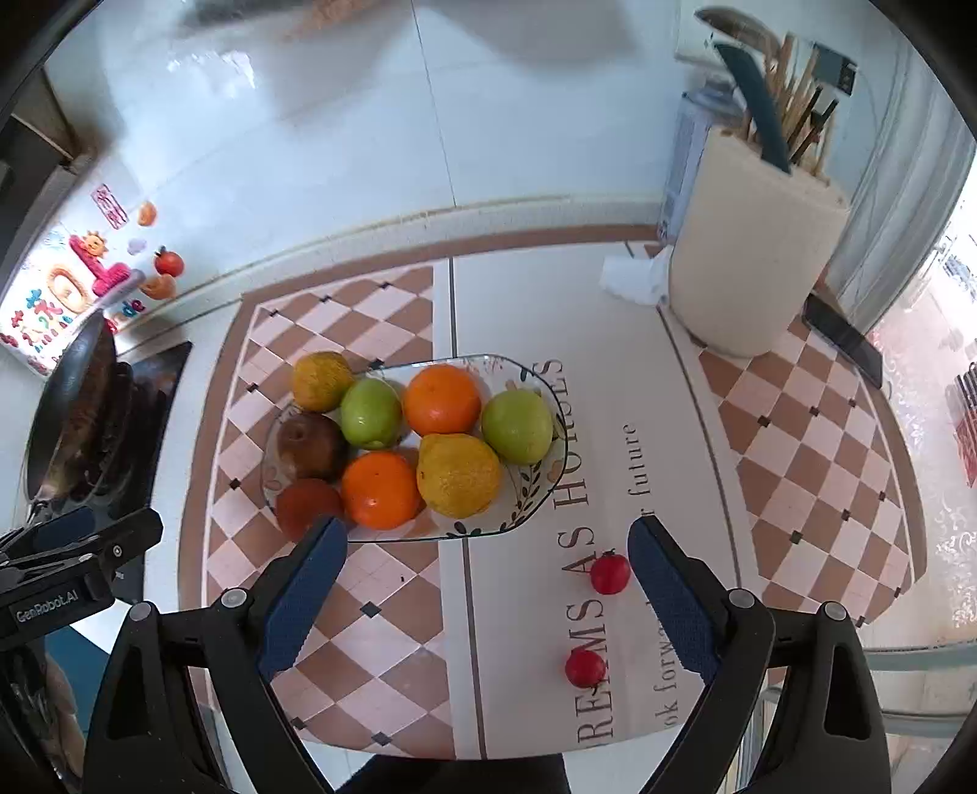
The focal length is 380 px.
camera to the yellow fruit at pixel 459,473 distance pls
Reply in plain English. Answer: The distance between the lens and the yellow fruit at pixel 459,473 is 25.0 centimetres.
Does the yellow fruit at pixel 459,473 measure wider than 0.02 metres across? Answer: Yes.
